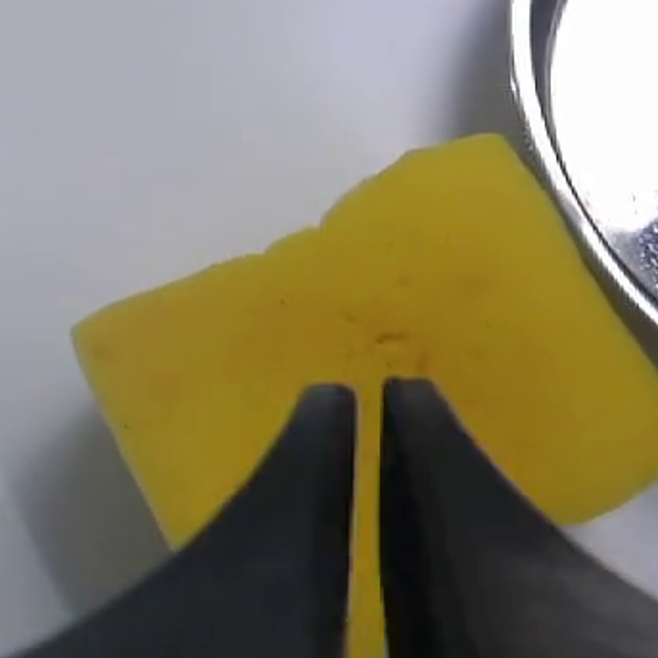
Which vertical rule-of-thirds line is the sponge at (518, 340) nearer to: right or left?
right
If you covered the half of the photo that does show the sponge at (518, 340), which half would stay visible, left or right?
left
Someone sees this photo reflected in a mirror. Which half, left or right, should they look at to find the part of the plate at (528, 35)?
left
